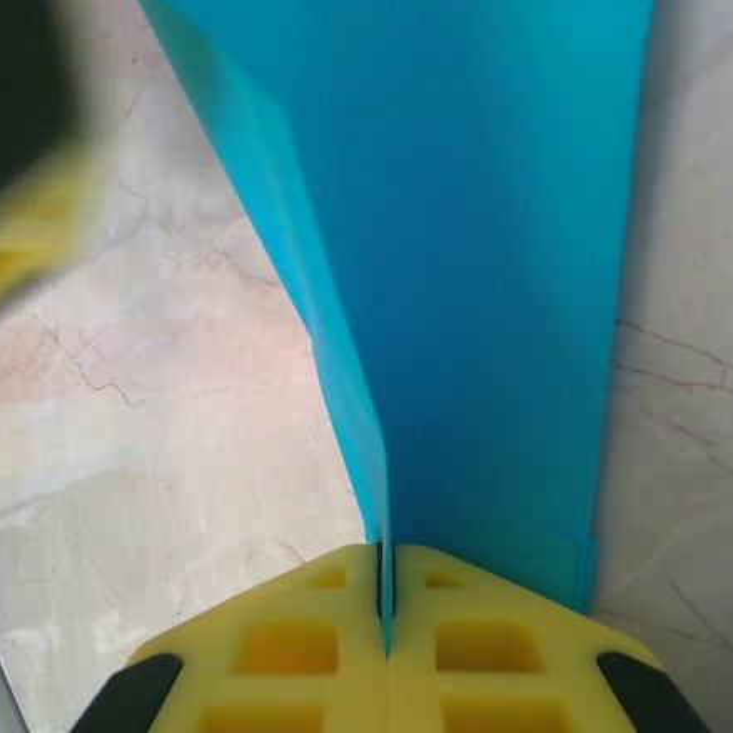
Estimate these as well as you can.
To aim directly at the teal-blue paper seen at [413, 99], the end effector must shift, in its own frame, up.
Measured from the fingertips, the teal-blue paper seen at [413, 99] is 2.6 in away.
